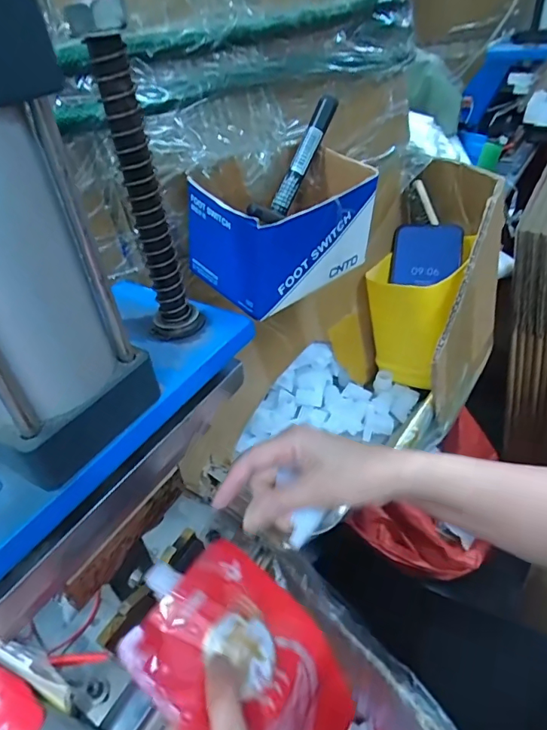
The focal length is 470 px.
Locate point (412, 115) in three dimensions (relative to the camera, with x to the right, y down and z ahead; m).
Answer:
(0.259, -0.464, 0.879)

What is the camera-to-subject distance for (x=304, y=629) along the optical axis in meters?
0.356

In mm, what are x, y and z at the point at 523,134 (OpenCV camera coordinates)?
(609, -561, 1151)

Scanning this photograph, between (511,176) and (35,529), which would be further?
(511,176)

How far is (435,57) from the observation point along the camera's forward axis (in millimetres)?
1201

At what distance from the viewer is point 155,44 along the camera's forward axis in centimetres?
28.7

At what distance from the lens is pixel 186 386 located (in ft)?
0.861

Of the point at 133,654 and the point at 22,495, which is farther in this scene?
the point at 133,654

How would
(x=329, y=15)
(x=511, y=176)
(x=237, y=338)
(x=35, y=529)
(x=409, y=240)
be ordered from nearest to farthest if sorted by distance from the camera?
(x=35, y=529), (x=237, y=338), (x=329, y=15), (x=409, y=240), (x=511, y=176)

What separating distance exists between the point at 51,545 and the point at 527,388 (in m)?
0.887

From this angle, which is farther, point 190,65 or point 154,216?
point 190,65

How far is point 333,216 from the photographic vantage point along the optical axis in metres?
0.316

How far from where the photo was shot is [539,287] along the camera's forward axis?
30.00 inches

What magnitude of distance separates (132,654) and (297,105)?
16.27 inches

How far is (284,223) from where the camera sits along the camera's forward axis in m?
0.285

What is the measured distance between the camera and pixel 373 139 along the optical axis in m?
0.494

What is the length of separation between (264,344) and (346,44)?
267 mm

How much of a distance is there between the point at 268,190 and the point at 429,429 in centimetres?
29.5

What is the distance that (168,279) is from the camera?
0.909ft

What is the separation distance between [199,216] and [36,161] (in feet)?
0.521

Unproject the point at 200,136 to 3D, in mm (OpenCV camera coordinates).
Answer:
(-51, -159, 328)

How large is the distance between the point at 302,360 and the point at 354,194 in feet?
0.741

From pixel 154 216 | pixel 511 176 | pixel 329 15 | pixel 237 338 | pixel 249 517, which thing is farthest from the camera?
pixel 511 176
